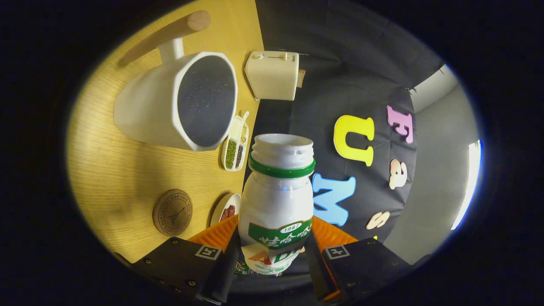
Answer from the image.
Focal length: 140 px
What's the depth to pixel (217, 161)? Use a full sentence.
Answer: Along the camera's viewing axis, pixel (217, 161) is 33.7 cm out.
What's the depth to pixel (257, 126)? Use a full sentence.
Answer: Along the camera's viewing axis, pixel (257, 126) is 75.3 cm out.
What's the depth to pixel (269, 189)? Use a full sentence.
Answer: Along the camera's viewing axis, pixel (269, 189) is 8.2 cm out.
